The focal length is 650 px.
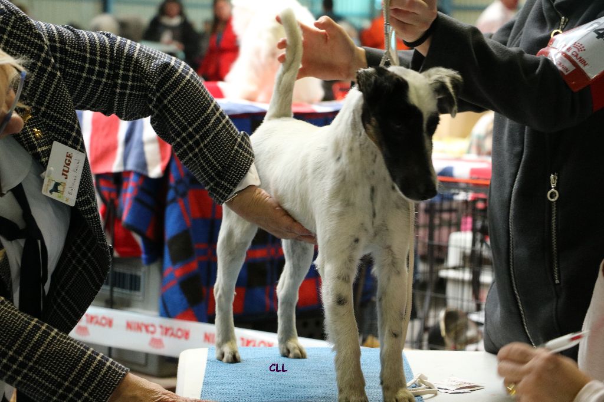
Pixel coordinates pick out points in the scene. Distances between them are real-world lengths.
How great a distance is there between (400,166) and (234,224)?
22.8 inches

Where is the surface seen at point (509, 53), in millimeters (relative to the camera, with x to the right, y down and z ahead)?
(388, -276, 1217)

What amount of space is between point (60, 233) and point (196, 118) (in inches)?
13.8

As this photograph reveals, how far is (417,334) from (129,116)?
262 cm

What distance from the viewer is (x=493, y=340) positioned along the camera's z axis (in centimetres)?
163

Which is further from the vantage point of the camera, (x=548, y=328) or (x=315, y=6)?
(x=315, y=6)

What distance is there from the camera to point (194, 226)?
9.09 ft

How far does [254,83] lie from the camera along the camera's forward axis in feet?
9.89

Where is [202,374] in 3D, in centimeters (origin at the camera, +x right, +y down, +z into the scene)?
(-23, 40, 150)

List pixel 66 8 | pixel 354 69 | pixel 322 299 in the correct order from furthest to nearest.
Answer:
pixel 66 8 > pixel 354 69 > pixel 322 299

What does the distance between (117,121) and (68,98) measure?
178 cm

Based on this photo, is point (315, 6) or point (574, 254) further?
point (315, 6)

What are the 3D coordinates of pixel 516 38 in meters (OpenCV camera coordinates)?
(0.50, -0.38, 1.51)

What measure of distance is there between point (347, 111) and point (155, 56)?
1.34ft

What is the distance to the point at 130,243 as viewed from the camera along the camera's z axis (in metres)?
2.95

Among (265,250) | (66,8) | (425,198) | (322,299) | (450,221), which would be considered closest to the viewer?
(425,198)

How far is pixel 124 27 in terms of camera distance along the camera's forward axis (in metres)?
6.82

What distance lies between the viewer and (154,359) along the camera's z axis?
10.1 feet

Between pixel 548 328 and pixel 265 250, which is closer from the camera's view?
pixel 548 328

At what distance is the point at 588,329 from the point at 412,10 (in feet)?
2.02

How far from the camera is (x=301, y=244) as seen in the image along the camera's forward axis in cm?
159

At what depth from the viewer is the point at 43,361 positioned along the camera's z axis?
0.97 meters

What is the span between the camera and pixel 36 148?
1.12 metres
